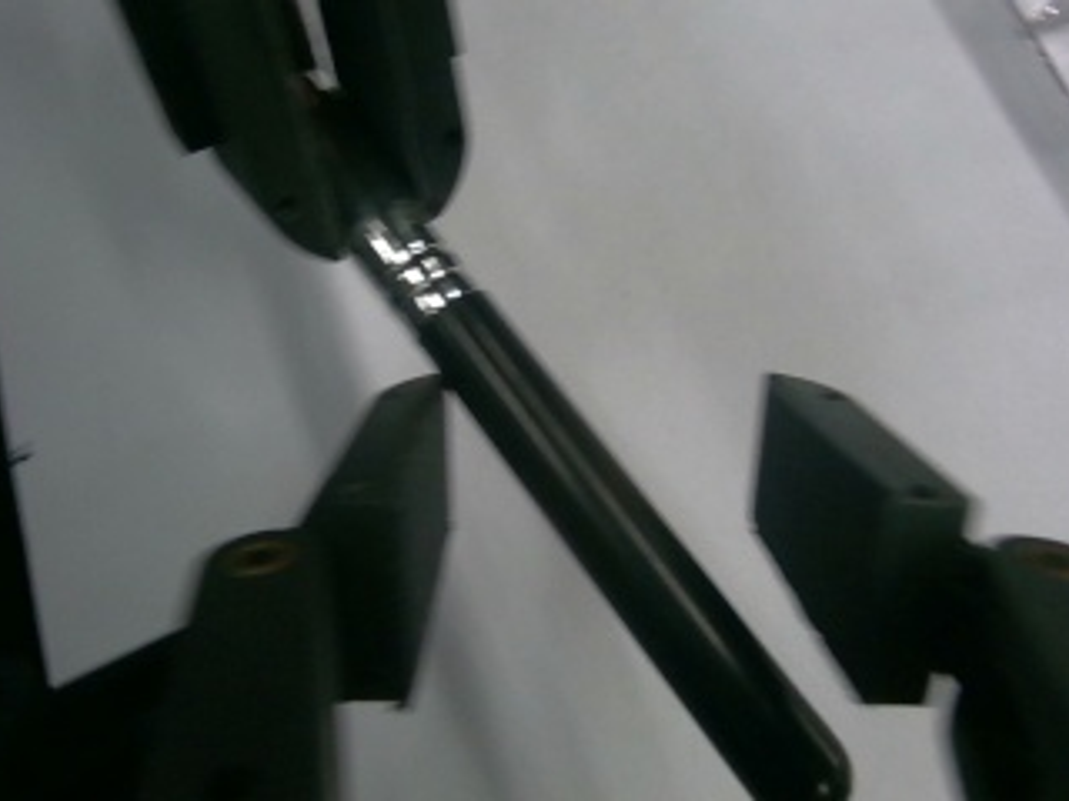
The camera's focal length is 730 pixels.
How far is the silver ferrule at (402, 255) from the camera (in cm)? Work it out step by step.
Actual size ≈ 1.6 cm
Opposite edges: (372, 220), (446, 306)
Apparent size = √((446 − 372)² + (306 − 220)²) = 113 px
Distance = focal length × actual size / apparent size = 730 × 1.6 / 113 = 10.3 cm
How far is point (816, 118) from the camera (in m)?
0.20
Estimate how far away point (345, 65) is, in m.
0.10
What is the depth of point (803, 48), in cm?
20.4
